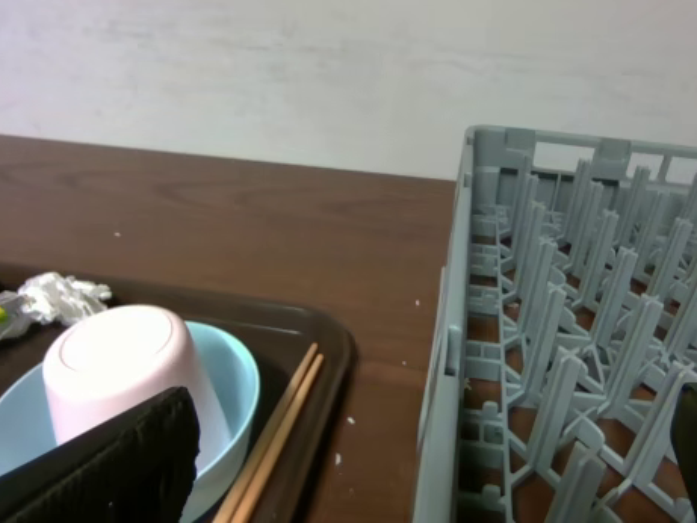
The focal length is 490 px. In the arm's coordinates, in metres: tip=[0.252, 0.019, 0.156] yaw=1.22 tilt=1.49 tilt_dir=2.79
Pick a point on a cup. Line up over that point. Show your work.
Cup: pixel (111, 366)
Going straight down, the gripper lands: below the picture
Gap right in the picture ≈ -0.129 m
Gap up in the picture ≈ 0.087 m
Picture right, in the arm's axes = (cos(yaw), sin(yaw)) = (cos(1.22), sin(1.22)) = (0.344, 0.939)
Picture up, in the arm's axes = (-sin(yaw), cos(yaw)) = (-0.939, 0.344)
Move = gap right × picture right + gap up × picture up = -0.129 × (0.344, 0.939) + 0.087 × (-0.939, 0.344) = (-0.126, -0.091) m
Target = tip + move = (0.252, 0.019) + (-0.126, -0.091) = (0.126, -0.072) m
Distance to move = √((-0.126)² + (-0.091)²) = 0.155 m
Lined up before moving (within 0.02 m)? 0.155 ≥ 0.02, so no
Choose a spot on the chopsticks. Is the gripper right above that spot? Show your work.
Chopsticks: pixel (284, 427)
Going straight down, the gripper lands: below the picture
Gap right in the picture ≈ -0.074 m
Gap up in the picture ≈ 0.132 m
Picture right, in the arm's axes = (cos(yaw), sin(yaw)) = (cos(1.22), sin(1.22)) = (0.344, 0.939)
Picture up, in the arm's axes = (-sin(yaw), cos(yaw)) = (-0.939, 0.344)
Move = gap right × picture right + gap up × picture up = -0.074 × (0.344, 0.939) + 0.132 × (-0.939, 0.344) = (-0.149, -0.024) m
Target = tip + move = (0.252, 0.019) + (-0.149, -0.024) = (0.103, -0.005) m
Distance to move = √((-0.149)² + (-0.024)²) = 0.151 m
Lined up (within 0.02 m)? 0.151 ≥ 0.02, so no
